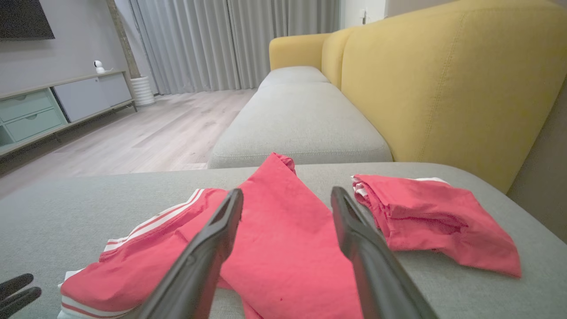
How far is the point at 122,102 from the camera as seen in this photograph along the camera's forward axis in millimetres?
2496

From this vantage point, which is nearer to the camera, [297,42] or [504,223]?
[504,223]

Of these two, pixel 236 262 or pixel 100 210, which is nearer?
pixel 236 262

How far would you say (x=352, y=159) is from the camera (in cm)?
60.9

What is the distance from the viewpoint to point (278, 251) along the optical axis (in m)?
0.23

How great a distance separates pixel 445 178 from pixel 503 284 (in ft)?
0.81

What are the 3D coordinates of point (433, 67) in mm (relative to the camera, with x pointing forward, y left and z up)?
(480, -336, 248)

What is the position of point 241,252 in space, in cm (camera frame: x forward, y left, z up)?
(22.7, 4.5, -7.9)

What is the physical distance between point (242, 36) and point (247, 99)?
118.0 cm

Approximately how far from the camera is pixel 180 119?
2260mm

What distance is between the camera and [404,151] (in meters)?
0.60

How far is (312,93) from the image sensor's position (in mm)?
1136

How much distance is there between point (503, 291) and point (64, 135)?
10.480 feet

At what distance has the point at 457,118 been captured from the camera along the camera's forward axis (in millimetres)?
488

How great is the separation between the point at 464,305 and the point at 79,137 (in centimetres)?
289.2

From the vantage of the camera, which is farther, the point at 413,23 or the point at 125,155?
the point at 125,155

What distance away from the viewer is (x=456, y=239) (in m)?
0.23
